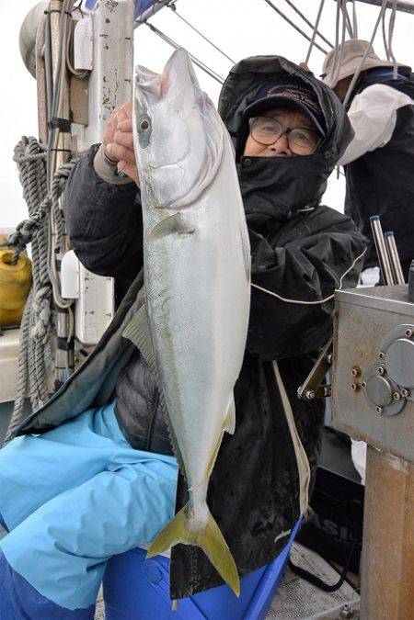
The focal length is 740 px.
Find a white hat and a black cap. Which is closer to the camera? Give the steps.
White hat: at (352, 61), depth ≈ 234.5 cm
Black cap: at (288, 99), depth ≈ 150.4 cm
Compare the depths: 150.4 < 234.5
Closer to the camera: black cap
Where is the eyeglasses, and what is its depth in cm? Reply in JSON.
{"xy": [278, 129], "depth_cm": 154.1}
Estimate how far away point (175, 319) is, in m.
1.12
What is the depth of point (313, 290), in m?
1.28
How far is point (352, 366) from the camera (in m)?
1.21
